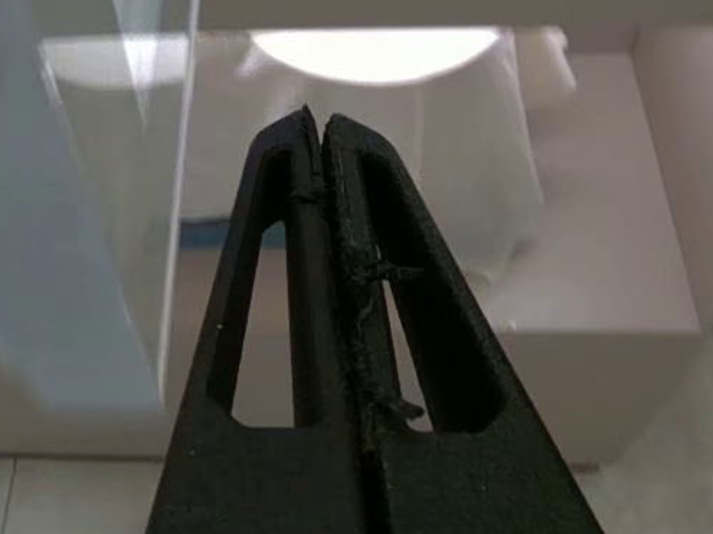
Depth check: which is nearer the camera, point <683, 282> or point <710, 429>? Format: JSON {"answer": "point <683, 282>"}
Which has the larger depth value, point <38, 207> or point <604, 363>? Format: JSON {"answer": "point <604, 363>"}
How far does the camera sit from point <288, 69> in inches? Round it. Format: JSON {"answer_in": 29}
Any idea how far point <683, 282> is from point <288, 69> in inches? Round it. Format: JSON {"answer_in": 18}
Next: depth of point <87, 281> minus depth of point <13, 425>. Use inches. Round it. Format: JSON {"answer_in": -34}
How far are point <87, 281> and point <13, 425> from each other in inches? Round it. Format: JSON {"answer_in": 38}
